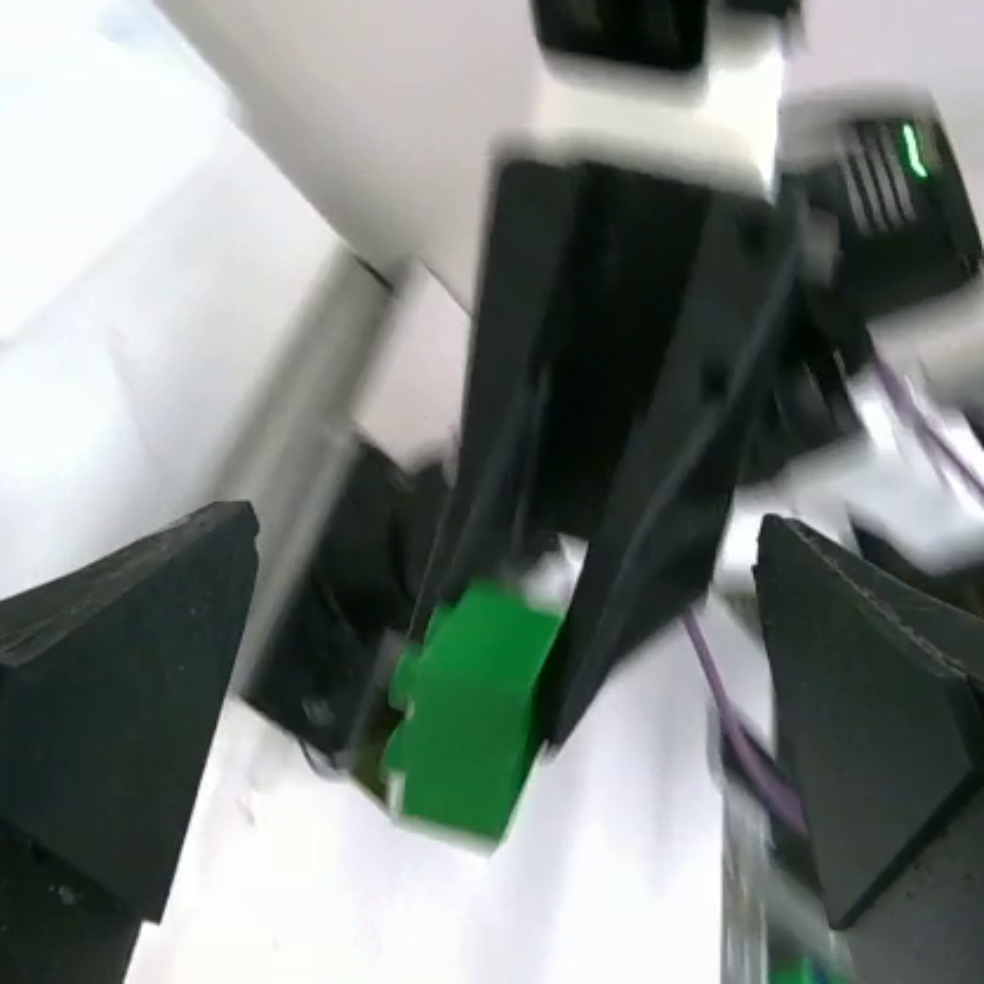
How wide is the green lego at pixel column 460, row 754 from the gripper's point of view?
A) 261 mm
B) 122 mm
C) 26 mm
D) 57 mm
C
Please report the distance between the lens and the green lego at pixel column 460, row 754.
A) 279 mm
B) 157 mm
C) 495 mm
B
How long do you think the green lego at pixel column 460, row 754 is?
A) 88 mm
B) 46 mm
B
